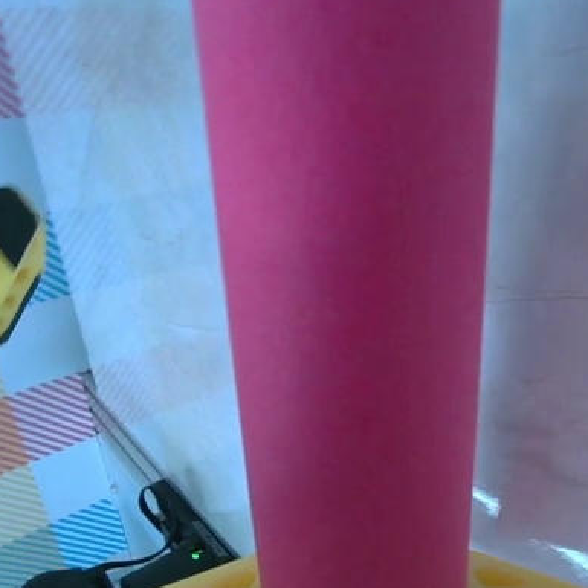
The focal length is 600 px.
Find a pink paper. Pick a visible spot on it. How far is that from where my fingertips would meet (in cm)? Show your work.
Where the fingertips would meet: at (365, 578), depth: about 9.3 cm
Pink paper: at (348, 90), depth: about 4.3 cm
Ahead = object depth - fingertip depth = 4.3 - 9.3 = -5.0 cm
Right of the fingertips: about -0.2 cm
Down from the fingertips: about -5.4 cm
Distance = sqrt(ahead^2 + right^2 + down^2) = sqrt((-5.0)^2 + (-0.2)^2 + (-5.4)^2) = 7.4 cm
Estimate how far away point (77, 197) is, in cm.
45.5
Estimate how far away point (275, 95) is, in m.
0.044
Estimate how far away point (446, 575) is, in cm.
6.0
